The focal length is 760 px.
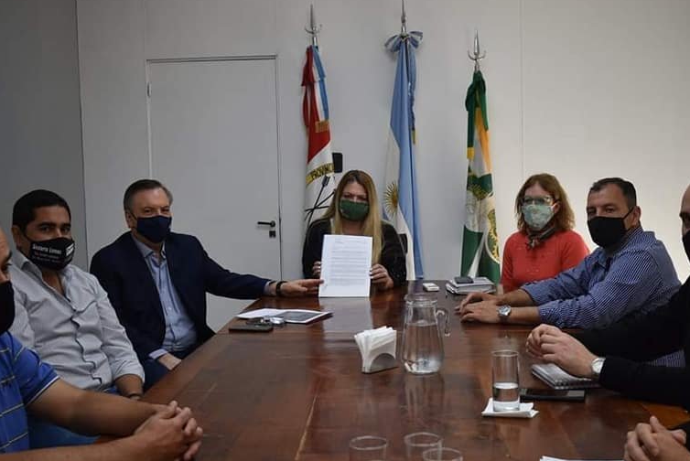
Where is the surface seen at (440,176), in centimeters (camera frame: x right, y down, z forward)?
(70, -39, 560)

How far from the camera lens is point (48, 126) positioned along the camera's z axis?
5.19m

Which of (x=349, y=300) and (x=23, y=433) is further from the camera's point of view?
(x=349, y=300)

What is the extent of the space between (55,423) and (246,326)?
1.12 m

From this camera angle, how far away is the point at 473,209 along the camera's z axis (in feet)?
17.8

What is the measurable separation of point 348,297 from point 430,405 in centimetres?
182

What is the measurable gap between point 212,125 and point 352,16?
130 cm

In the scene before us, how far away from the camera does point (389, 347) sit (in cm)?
227

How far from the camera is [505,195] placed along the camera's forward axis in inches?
219

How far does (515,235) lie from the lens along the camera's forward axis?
13.7 feet

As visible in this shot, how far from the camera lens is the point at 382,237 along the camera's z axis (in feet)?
13.8

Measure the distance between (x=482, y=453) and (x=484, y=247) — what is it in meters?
3.95

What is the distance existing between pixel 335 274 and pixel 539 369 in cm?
173

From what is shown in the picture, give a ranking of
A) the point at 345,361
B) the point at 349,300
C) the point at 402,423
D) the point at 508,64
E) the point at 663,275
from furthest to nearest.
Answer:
the point at 508,64 → the point at 349,300 → the point at 663,275 → the point at 345,361 → the point at 402,423

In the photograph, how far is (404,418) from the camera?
5.84ft

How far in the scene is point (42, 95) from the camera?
16.8ft

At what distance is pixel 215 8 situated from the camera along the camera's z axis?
222 inches

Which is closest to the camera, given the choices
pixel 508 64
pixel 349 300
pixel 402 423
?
pixel 402 423

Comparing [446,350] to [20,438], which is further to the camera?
[446,350]

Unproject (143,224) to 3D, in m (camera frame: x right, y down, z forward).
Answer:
(-0.91, -0.03, 3.48)

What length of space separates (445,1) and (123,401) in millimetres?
4368

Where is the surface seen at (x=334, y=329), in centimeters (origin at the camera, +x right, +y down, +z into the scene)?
(-4, 38, 288)

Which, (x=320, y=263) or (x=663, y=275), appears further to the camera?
(x=320, y=263)
